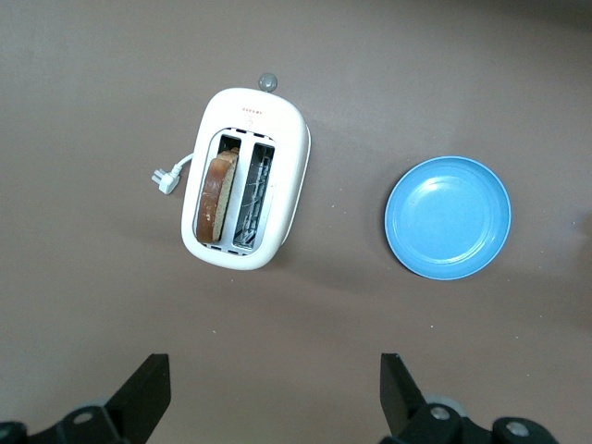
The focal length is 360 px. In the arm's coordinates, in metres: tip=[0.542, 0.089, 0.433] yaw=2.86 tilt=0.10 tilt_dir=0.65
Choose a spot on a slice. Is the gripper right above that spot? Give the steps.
Slice: at (223, 166)
Spot straight below the gripper: (308, 218)
Error right in the picture ≈ -0.084 m
Error up in the picture ≈ 0.088 m
Picture right, in the arm's axes = (cos(yaw), sin(yaw)) = (cos(2.86), sin(2.86)) = (-0.961, 0.278)
Picture up, in the arm's axes = (-sin(yaw), cos(yaw)) = (-0.278, -0.961)
Move = error right * picture right + error up * picture up = -0.084 * (-0.961, 0.278) + 0.088 * (-0.278, -0.961) = (0.056, -0.108) m
Target = tip + move = (0.542, 0.089) + (0.056, -0.108) = (0.598, -0.019) m
Distance to move = sqrt(0.056^2 + (-0.108)^2) = 0.122 m
Lined up (within 0.02 m)? 0.122 >= 0.02, so no
